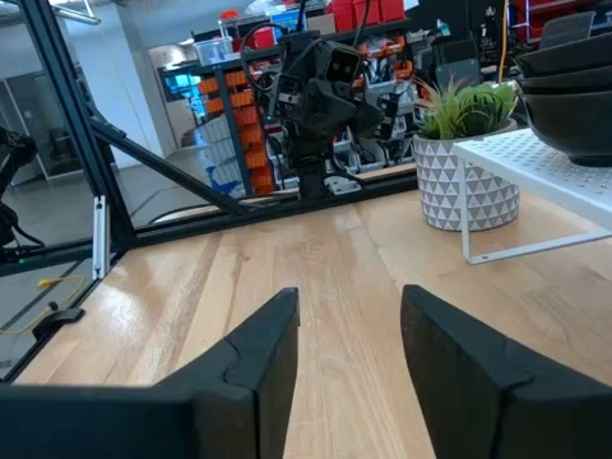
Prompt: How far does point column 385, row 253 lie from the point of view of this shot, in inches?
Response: 21.1 in

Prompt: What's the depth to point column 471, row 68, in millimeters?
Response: 2281 mm

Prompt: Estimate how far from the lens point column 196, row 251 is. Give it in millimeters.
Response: 678 mm

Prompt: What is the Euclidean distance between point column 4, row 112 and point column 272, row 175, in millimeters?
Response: 3692 mm

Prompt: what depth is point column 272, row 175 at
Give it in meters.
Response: 2.747 m

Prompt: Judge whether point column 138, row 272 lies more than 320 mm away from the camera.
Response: yes

